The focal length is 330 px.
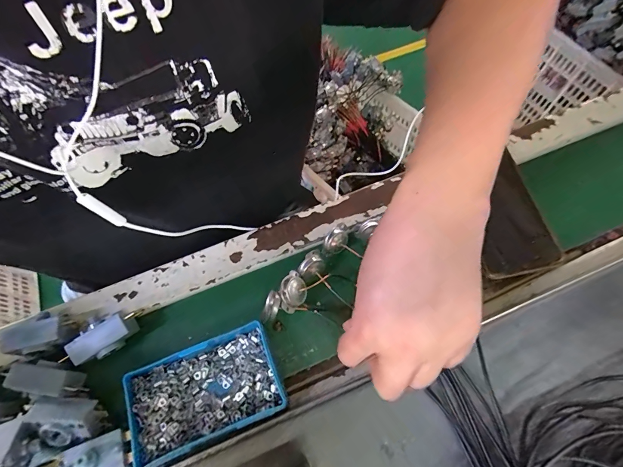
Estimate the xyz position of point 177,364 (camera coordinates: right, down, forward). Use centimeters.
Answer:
(-11.2, 10.9, 27.6)

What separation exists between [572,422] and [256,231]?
0.290m

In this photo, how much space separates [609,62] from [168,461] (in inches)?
40.22

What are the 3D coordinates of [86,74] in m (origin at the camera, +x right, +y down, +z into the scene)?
(-0.116, -0.083, 0.172)

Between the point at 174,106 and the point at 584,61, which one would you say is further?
the point at 584,61

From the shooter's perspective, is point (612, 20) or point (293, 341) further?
point (612, 20)

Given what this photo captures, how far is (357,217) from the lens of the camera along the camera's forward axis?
1.103 ft

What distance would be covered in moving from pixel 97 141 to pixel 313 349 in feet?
0.744

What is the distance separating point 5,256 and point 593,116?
2.000ft

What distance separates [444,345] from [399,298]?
37mm

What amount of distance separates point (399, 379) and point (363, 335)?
4.2cm

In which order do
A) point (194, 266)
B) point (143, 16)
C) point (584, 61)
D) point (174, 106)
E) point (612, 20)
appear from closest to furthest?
point (143, 16)
point (174, 106)
point (194, 266)
point (612, 20)
point (584, 61)

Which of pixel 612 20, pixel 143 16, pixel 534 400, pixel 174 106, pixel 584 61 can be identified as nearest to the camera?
pixel 143 16

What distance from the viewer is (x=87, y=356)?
10.68 inches

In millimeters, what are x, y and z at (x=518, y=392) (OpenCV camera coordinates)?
(153, 117, 245)

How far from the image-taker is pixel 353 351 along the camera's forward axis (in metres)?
0.212

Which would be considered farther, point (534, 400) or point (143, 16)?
point (534, 400)

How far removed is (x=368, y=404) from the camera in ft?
0.807

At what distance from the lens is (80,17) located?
0.155 m

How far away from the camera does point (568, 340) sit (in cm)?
25.7

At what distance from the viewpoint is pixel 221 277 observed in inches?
12.42

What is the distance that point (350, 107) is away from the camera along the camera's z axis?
87.8 cm

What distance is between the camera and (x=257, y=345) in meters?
0.285
